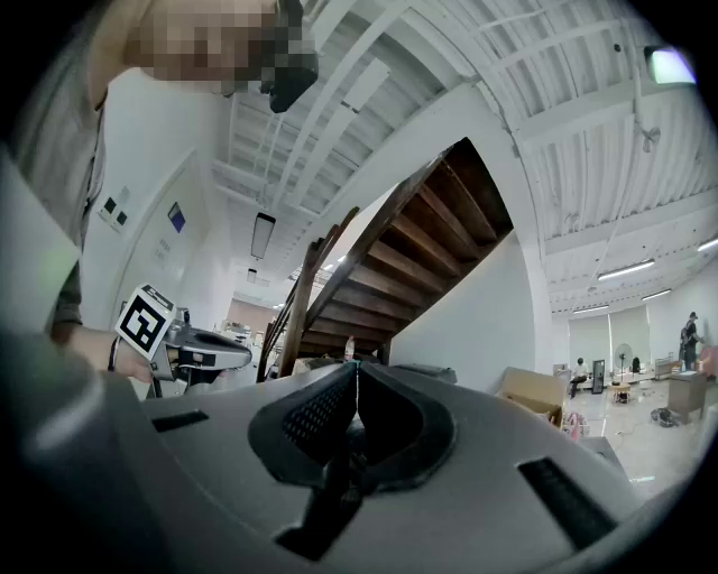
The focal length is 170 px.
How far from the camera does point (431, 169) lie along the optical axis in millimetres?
883

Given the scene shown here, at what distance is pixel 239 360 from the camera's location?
0.206 m

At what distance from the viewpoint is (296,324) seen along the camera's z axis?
1741 millimetres

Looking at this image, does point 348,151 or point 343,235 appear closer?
point 348,151

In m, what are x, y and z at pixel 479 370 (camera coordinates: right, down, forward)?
(1.173, 0.856, 1.340)

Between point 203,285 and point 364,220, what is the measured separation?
2.548 m

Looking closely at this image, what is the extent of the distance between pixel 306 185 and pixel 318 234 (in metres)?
0.715

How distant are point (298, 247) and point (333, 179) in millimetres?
1313

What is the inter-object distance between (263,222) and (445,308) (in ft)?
7.326

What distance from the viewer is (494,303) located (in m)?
1.414

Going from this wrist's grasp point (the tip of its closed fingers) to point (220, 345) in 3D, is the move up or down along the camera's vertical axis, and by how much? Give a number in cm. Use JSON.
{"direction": "down", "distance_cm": 4.0}

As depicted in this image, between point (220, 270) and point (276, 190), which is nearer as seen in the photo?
point (276, 190)

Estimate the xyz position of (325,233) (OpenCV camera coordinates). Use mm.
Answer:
(-371, -550, 1831)

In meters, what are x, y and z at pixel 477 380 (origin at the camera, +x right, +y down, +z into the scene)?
(1.151, 0.954, 1.320)

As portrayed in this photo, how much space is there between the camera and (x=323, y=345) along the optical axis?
2.144 metres

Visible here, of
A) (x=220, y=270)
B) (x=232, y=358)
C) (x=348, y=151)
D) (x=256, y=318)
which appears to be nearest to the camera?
(x=232, y=358)

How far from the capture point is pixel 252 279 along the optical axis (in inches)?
154.18

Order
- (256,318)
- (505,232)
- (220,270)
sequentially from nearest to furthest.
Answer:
(505,232)
(220,270)
(256,318)

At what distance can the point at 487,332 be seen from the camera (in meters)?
1.400

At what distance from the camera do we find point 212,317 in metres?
3.060

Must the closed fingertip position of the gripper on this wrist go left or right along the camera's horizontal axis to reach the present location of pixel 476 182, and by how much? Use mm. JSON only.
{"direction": "right", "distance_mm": 908}

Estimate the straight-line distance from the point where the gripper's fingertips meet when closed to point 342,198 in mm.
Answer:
1418

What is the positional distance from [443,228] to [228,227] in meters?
3.023

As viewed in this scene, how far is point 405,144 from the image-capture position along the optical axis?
80.1cm

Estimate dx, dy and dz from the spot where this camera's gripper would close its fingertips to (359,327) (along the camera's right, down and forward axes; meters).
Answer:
(0.012, 0.531, 2.046)

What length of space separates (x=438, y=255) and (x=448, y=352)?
1.070 m

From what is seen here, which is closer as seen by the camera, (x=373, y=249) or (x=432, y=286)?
(x=373, y=249)
